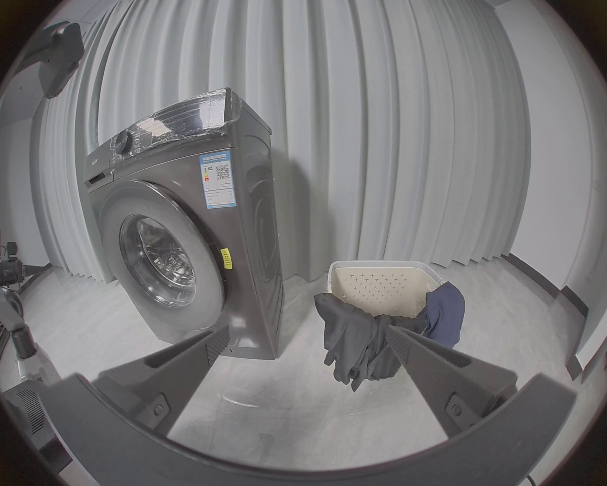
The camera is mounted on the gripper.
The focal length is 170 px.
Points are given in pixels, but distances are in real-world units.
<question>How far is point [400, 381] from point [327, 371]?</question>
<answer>28 centimeters.</answer>
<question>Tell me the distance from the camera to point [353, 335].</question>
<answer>35 centimeters.</answer>
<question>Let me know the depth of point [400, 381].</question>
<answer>46 centimeters.</answer>
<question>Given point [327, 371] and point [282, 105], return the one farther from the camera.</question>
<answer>Point [282, 105].</answer>
